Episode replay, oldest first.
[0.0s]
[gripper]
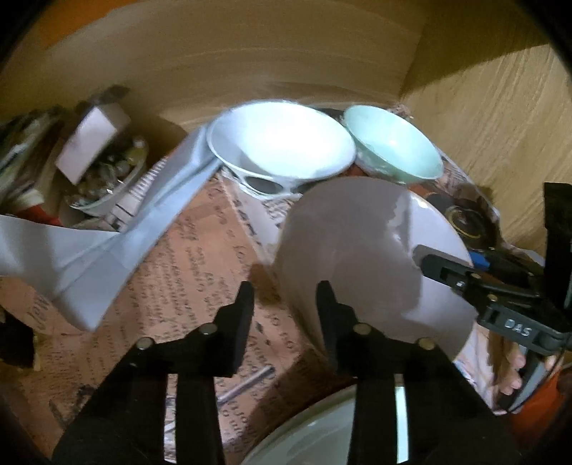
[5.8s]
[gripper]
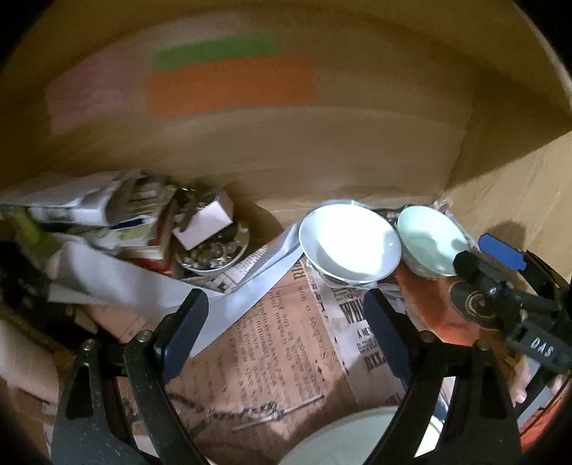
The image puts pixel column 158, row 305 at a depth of nine inches.
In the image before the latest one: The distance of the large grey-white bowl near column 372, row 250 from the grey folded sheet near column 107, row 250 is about nine inches.
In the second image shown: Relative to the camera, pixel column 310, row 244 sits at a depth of twelve inches.
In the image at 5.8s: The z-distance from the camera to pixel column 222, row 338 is nine inches.
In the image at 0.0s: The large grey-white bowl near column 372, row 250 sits seven inches from the camera.
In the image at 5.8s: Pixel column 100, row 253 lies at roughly seven inches from the camera.
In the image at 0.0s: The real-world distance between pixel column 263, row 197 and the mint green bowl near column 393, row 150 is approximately eight inches.
